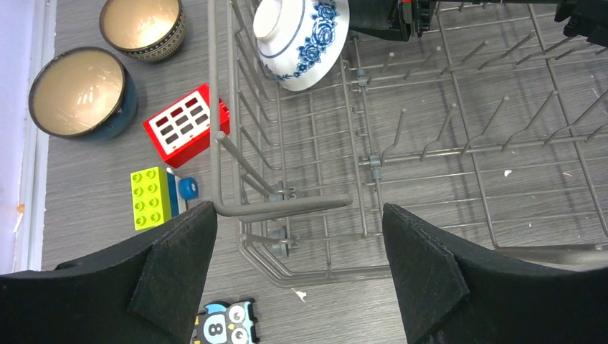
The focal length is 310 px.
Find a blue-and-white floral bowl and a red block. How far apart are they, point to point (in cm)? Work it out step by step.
Blue-and-white floral bowl: at (320, 31), depth ≈ 29.0 cm
Red block: at (178, 125), depth ≈ 38.5 cm
Difference across the image ≈ 18.7 cm
Depth difference = 38.5 − 29.0 = 9.5 cm
Straight-line distance = √(difference across the image² + depth difference²) = √(18.7² + 9.5²) = 21.0 cm
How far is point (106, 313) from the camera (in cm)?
6.6
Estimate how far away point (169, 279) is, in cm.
9.7
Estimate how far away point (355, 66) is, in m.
0.42
